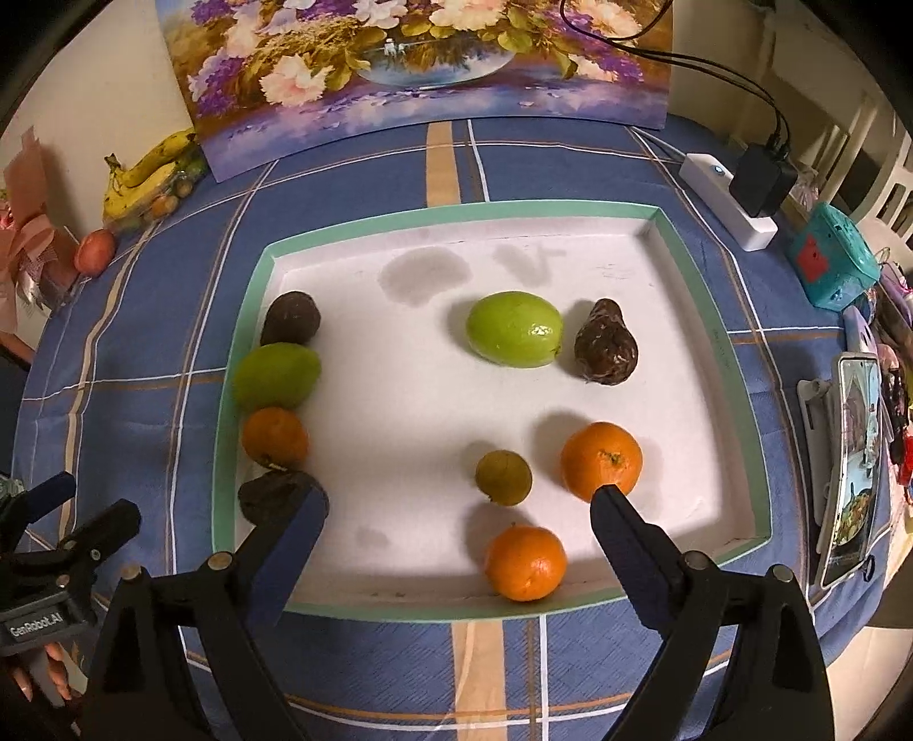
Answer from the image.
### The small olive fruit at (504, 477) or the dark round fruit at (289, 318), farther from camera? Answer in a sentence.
Seen from the camera, of the small olive fruit at (504, 477) and the dark round fruit at (289, 318) the further one is the dark round fruit.

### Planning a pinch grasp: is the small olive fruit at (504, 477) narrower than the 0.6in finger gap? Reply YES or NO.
NO.

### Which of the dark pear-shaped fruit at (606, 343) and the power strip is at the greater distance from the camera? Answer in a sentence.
Comparing the dark pear-shaped fruit at (606, 343) with the power strip, the object at greater depth is the power strip.

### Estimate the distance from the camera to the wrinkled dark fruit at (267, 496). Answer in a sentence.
The wrinkled dark fruit at (267, 496) sits 5.8in from the camera.

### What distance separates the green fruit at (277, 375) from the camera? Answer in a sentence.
Looking through the camera, the green fruit at (277, 375) is about 6.7in away.

